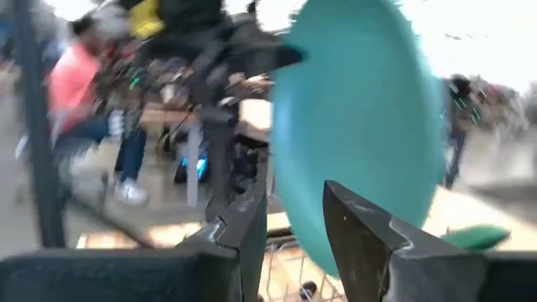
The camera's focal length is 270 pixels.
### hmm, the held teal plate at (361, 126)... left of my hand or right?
Right.

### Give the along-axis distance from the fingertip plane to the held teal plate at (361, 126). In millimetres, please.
122 mm.

